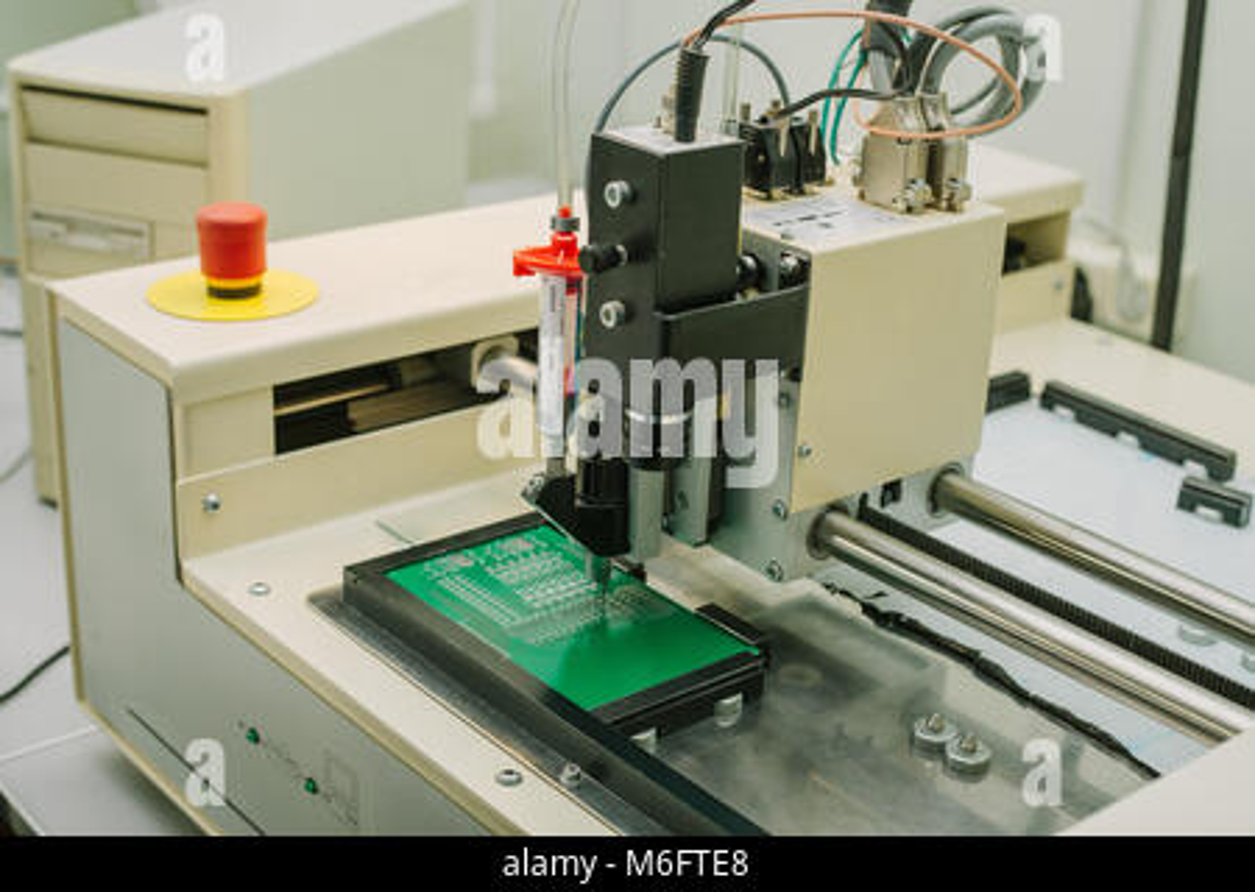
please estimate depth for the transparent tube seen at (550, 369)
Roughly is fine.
Looks like 114 centimetres.
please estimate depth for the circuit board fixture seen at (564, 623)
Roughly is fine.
Looks like 121 centimetres.
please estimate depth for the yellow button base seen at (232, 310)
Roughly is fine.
Looks like 131 centimetres.
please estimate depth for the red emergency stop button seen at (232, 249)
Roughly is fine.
Looks like 132 centimetres.
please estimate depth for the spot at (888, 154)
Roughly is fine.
Looks like 116 centimetres.
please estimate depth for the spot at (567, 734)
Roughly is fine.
Looks like 112 centimetres.
